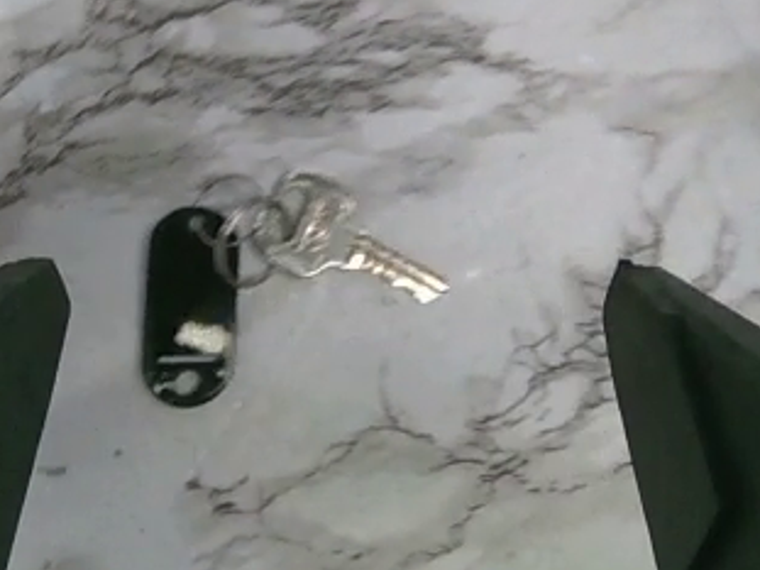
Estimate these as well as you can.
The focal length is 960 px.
<question>Determine whether the thin dark tag @ (191, 304) is wider than 3.7 cm.
A) Yes B) No</question>
<answer>B</answer>
<question>Along its longest axis, how long is the thin dark tag @ (191, 304)?
A) 2.6 cm B) 4.8 cm</question>
<answer>B</answer>
